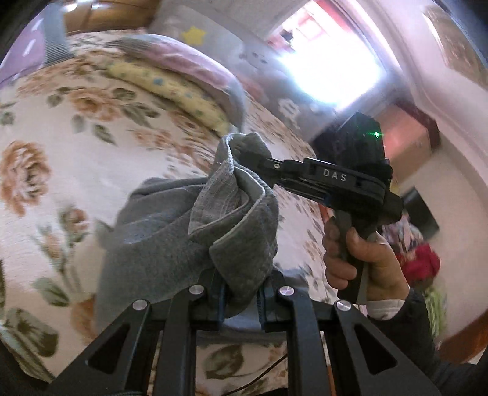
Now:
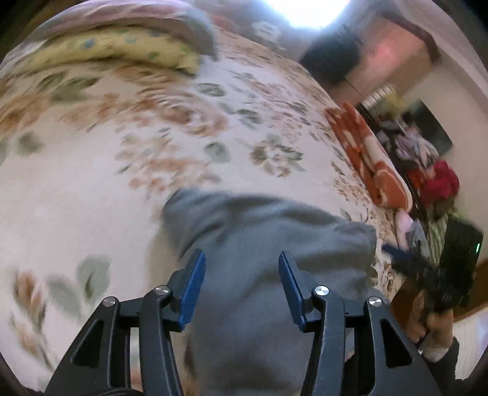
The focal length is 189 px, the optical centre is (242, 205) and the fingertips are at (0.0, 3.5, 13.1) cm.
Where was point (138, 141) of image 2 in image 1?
[177, 172]
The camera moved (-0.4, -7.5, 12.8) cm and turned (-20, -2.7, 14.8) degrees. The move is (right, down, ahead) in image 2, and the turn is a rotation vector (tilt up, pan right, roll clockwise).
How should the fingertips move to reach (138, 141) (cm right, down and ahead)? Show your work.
Same point in image 1: (177, 172)
Lens distortion: too large to triangulate
Estimated depth ≈ 22.9 cm
Right of the camera ≈ -14.9 cm
Down from the camera ≈ -9.2 cm
Offset = (right, down, depth) - fingertips = (-14.9, -9.2, 22.9) - (0.0, 3.5, 13.1) = (-14.9, -12.7, 9.8) cm
Between the fingers? no
